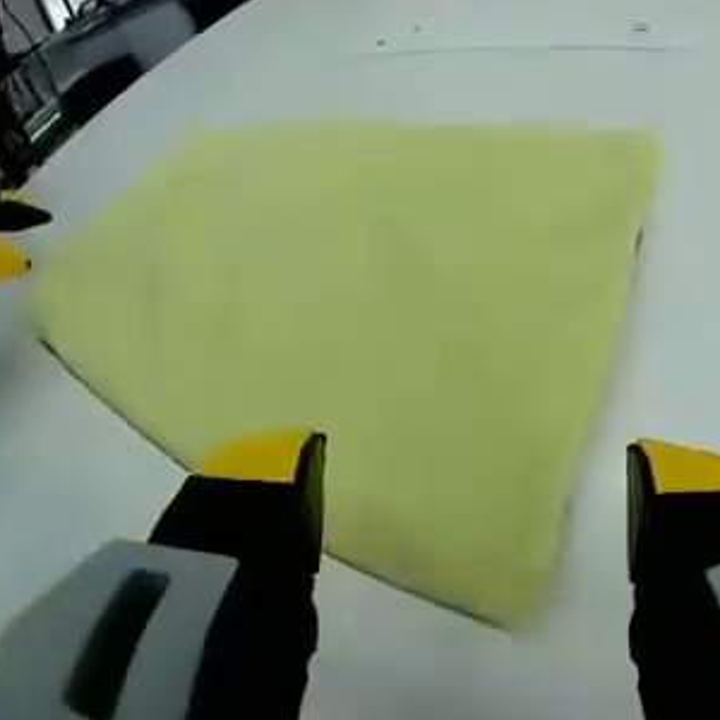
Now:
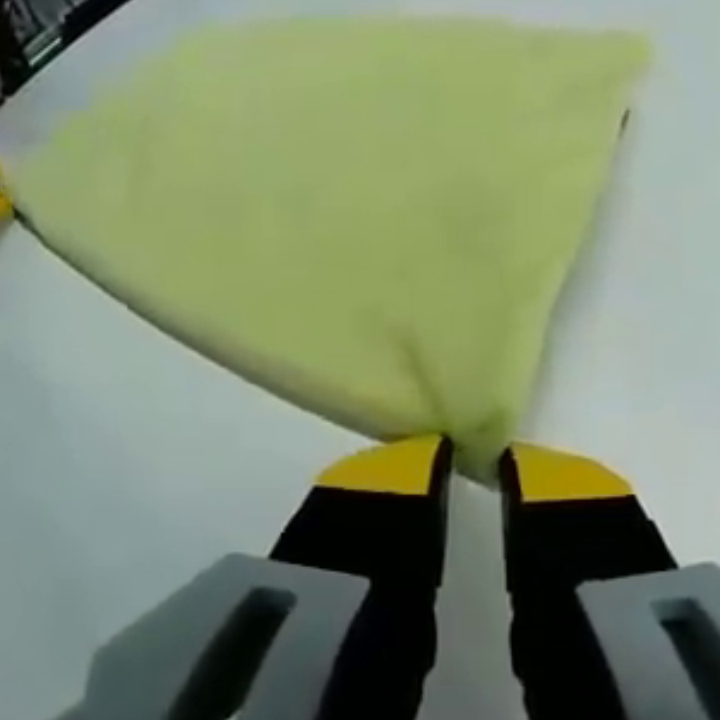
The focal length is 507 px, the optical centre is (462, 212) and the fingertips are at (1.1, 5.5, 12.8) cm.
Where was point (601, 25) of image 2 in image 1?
[604, 119]
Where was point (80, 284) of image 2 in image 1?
[108, 422]
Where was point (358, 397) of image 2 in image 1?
[391, 552]
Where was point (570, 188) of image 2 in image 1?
[588, 328]
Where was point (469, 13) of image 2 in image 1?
[467, 116]
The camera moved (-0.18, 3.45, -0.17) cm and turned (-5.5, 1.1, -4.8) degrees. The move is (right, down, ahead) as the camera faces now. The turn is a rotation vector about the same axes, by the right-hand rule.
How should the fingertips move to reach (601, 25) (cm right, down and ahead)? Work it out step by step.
Same point in image 1: (604, 119)
Lens distortion: too large to triangulate
Estimated depth ≈ 27.3 cm
Right of the camera ≈ 8.1 cm
Down from the camera ≈ -10.9 cm
From the fingertips = (right, down, depth) − fingertips = (8.1, -10.9, 27.3) − (1.1, 5.5, 12.8) = (7.0, -16.4, 14.5) cm
Is that point where the fingertips would close? no
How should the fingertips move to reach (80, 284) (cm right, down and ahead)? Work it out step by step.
Same point in image 1: (108, 422)
Lens distortion: too large to triangulate
Estimated depth ≈ 18.9 cm
Right of the camera ≈ -18.2 cm
Down from the camera ≈ 3.4 cm
From the fingertips = (right, down, depth) − fingertips = (-18.2, 3.4, 18.9) − (1.1, 5.5, 12.8) = (-19.3, -2.1, 6.1) cm
Is that point where the fingertips would close? no
